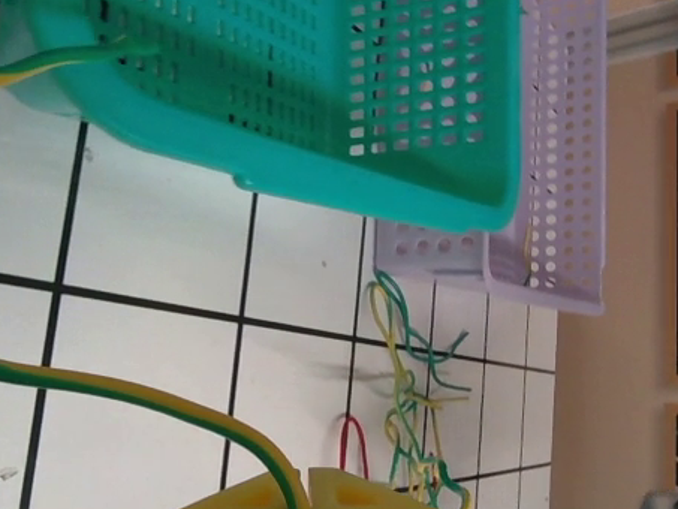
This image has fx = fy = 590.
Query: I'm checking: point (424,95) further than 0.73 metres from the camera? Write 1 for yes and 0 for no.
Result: 0
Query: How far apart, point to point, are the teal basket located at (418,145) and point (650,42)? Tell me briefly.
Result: About 0.560 metres, straight-line.
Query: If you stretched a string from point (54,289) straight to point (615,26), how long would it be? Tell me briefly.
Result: Roughly 0.760 metres.
